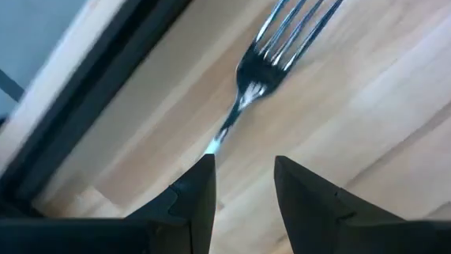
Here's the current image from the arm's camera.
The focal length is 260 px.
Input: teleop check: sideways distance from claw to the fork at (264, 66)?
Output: 0.013 meters right
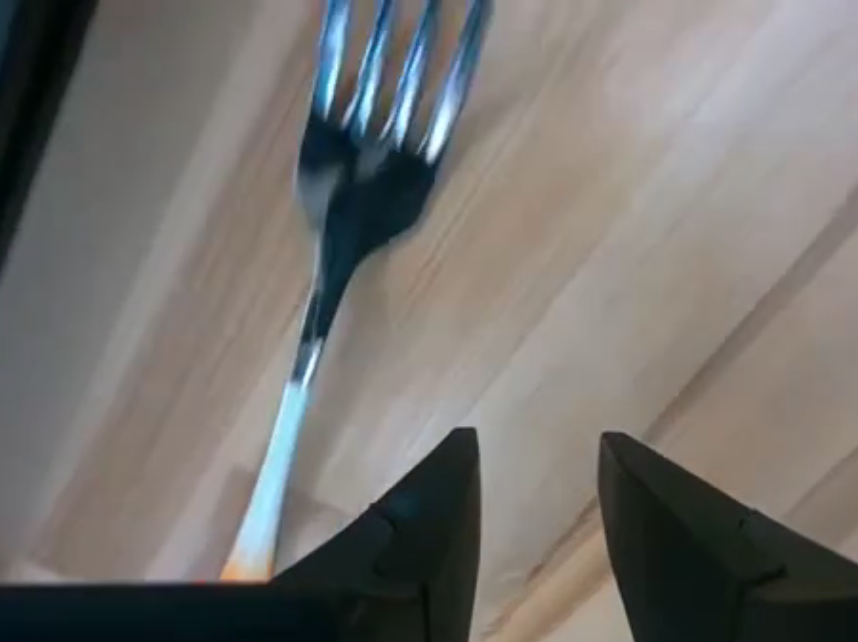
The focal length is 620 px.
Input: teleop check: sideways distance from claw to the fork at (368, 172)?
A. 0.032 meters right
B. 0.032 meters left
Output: B
